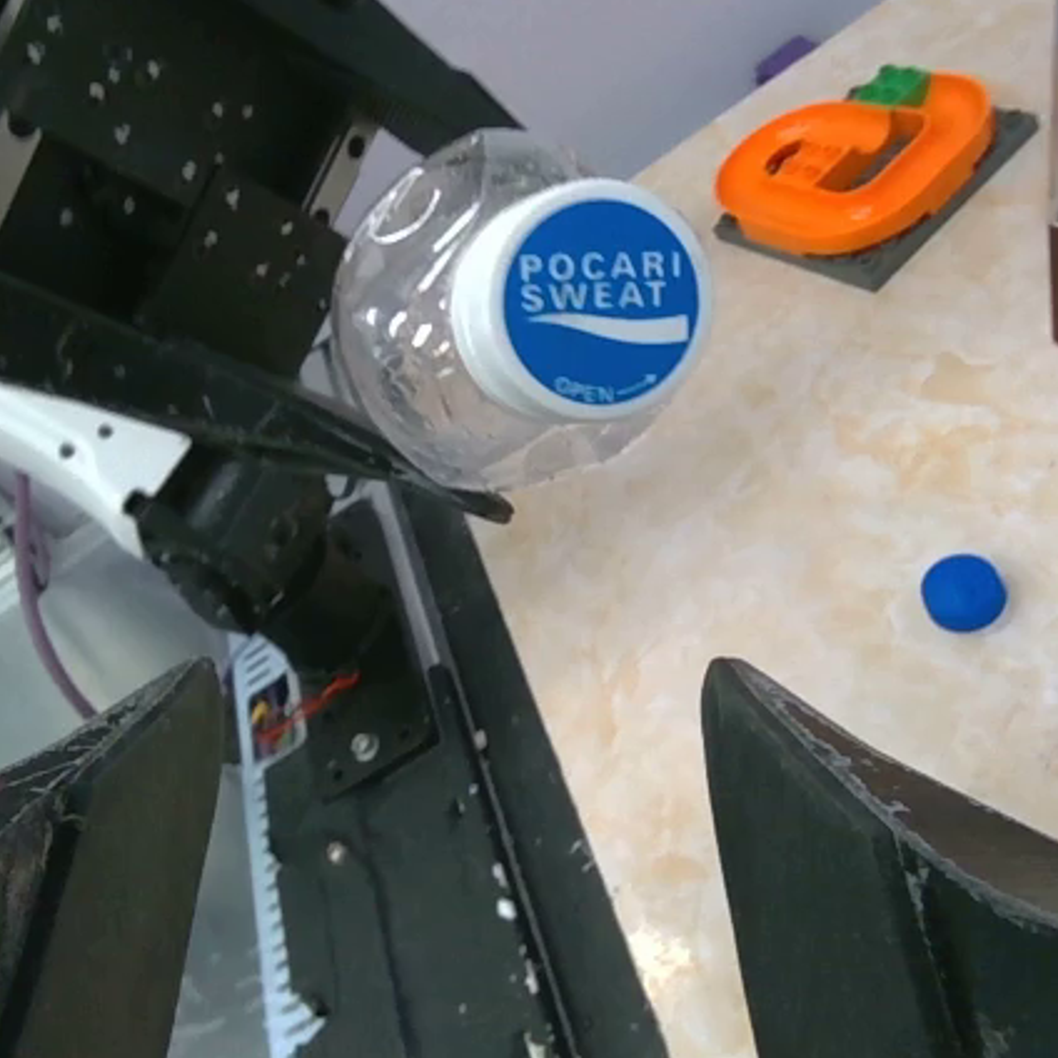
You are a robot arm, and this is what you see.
est. distance the white cap at (582, 280) to the blue cap at (964, 587) ... 338 mm
the white cap at (582, 280) width, estimated ... 31 mm
